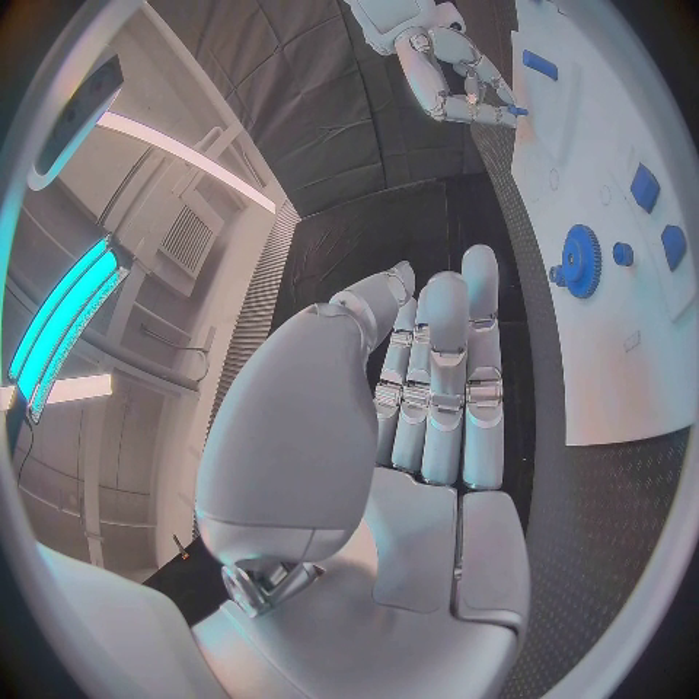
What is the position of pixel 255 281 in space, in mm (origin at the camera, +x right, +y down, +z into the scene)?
(-690, -405, 1285)

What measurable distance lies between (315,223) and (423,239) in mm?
731

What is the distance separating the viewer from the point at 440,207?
2.889 ft

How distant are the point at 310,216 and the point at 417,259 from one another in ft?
2.784

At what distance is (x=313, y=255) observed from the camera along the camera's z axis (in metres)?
1.112

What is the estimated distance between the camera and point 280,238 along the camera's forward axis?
1.327 meters

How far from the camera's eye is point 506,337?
24.10 inches

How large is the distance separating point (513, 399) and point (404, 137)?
112.7 centimetres

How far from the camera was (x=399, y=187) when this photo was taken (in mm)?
1035

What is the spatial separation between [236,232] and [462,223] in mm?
2066

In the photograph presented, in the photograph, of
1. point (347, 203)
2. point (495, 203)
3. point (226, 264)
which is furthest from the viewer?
point (226, 264)

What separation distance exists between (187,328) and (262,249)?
98.8cm

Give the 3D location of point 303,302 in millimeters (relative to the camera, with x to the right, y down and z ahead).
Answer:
(-259, -215, 1026)

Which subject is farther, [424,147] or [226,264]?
[226,264]

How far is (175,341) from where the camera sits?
1.463m

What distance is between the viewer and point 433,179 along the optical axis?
95.7 centimetres

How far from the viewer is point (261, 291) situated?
1.214 meters

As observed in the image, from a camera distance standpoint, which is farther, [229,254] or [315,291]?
[229,254]

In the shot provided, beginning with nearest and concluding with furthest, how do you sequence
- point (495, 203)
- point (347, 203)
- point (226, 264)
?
point (495, 203)
point (347, 203)
point (226, 264)

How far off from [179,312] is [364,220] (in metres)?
1.716

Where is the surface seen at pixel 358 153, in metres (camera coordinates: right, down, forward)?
(0.040, -0.915, 0.920)

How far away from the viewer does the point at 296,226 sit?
4.244 ft
